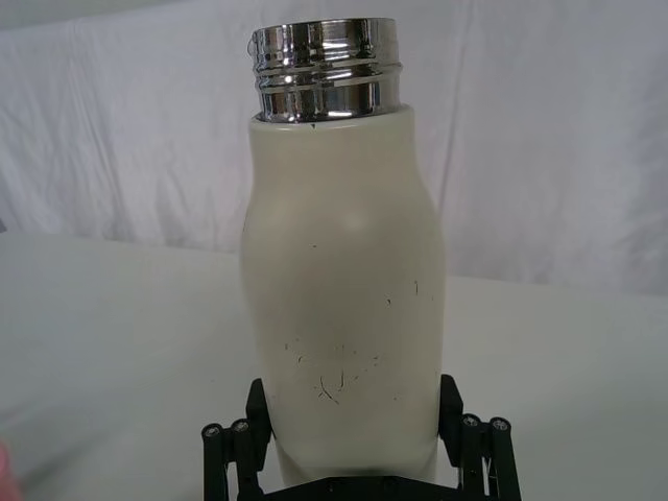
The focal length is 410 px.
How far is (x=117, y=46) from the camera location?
1.789 feet

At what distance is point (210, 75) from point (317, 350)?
49.3cm

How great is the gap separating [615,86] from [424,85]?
0.175 m

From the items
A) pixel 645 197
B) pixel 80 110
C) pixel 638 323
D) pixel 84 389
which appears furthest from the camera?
pixel 80 110

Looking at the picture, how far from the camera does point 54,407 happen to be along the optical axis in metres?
0.317

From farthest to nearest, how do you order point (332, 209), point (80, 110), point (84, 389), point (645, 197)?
point (80, 110) → point (645, 197) → point (84, 389) → point (332, 209)

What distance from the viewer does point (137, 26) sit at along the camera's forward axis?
52.4 cm

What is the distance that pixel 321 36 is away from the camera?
0.097 meters

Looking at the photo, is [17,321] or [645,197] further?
[17,321]

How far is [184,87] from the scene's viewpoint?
534mm

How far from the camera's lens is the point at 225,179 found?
0.570 meters

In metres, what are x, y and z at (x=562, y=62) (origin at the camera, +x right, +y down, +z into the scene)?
(0.211, -0.183, 0.383)

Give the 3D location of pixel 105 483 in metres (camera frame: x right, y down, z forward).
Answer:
(-0.144, 0.141, 0.253)

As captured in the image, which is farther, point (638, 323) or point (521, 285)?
point (521, 285)

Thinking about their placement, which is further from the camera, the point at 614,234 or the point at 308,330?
the point at 614,234

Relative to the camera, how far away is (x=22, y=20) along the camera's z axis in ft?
1.920

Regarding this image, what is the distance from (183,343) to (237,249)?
0.254 metres

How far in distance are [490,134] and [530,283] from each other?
0.597 feet

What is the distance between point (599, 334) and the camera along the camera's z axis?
13.78 inches

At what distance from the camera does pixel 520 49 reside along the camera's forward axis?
388 mm

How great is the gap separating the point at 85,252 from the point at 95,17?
0.321m

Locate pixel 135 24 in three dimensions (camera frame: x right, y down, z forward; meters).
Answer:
(-0.261, -0.300, 0.524)

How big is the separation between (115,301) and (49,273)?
5.97 inches
